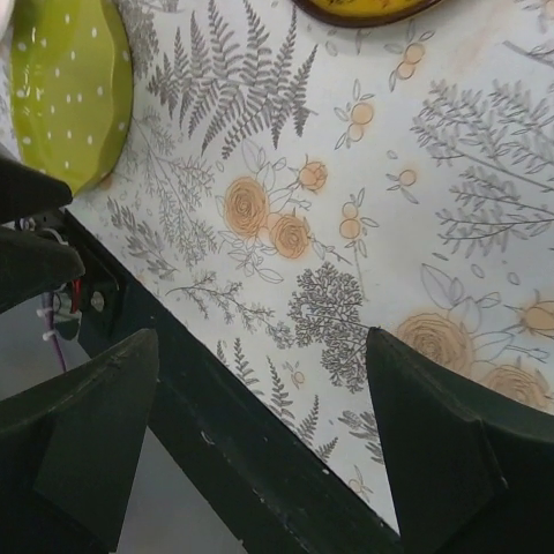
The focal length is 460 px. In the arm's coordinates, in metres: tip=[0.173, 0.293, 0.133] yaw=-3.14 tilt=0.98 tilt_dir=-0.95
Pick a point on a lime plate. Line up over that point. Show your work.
Lime plate: pixel (72, 64)
Spot straight below the gripper: (410, 297)
Gap right in the picture ≈ -0.310 m
Gap up in the picture ≈ 0.178 m
Picture right, in the arm's axes = (cos(yaw), sin(yaw)) = (cos(-3.14), sin(-3.14)) = (-1.000, -0.002)
Picture up, in the arm's axes = (-sin(yaw), cos(yaw)) = (0.002, -1.000)
Move = gap right * picture right + gap up * picture up = -0.310 * (-1.000, -0.002) + 0.178 * (0.002, -1.000) = (0.310, -0.177) m
New position = tip + move = (0.173, 0.293) + (0.310, -0.177) = (0.483, 0.116) m
Length of the move = sqrt(0.310^2 + (-0.177)^2) = 0.357 m
Lined up before moving (within 0.02 m)? 0.357 >= 0.02, so no
